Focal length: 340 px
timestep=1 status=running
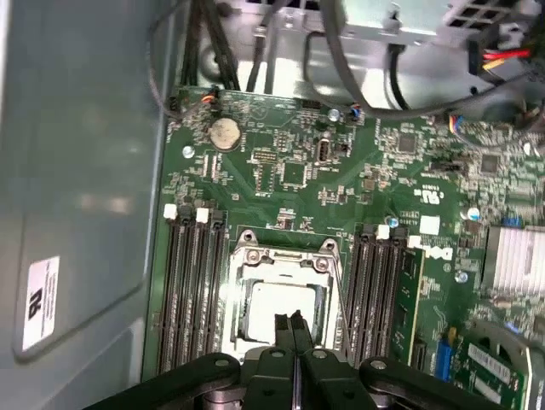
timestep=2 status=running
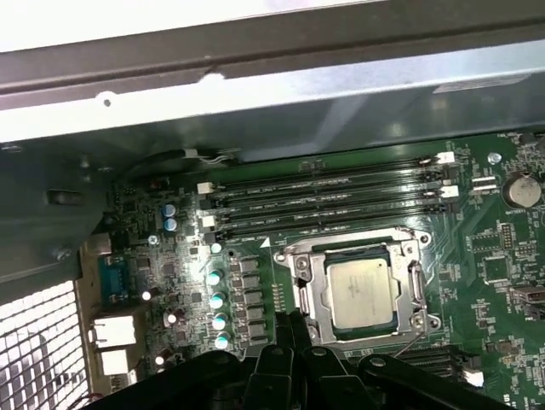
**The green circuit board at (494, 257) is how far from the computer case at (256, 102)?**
Roughly 21.7 cm.

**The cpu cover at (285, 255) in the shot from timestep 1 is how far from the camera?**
Roughly 22.2 cm.

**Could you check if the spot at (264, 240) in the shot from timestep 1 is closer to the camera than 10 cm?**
no

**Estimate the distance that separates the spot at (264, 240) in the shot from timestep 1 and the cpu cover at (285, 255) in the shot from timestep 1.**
The distance is about 1.8 cm.

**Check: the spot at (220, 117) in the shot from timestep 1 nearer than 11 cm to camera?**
no

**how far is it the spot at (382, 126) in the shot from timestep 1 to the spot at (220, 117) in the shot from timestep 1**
approx 10.9 cm

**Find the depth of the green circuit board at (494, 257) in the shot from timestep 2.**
That's 21.9 cm.

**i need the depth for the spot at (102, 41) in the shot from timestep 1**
Roughly 13.4 cm.

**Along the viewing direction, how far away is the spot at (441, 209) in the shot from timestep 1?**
I'd estimate 22.8 cm.

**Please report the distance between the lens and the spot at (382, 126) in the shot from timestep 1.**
The depth is 22.6 cm.

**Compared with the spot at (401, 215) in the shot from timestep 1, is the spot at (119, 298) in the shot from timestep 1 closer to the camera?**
yes

